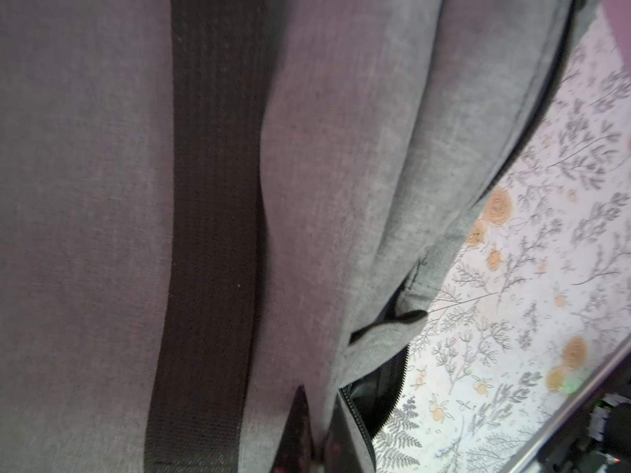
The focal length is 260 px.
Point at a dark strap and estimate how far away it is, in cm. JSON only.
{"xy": [219, 51], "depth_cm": 8.4}
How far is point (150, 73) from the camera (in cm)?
9.4
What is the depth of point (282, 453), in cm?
6.4
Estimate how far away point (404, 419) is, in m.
0.270
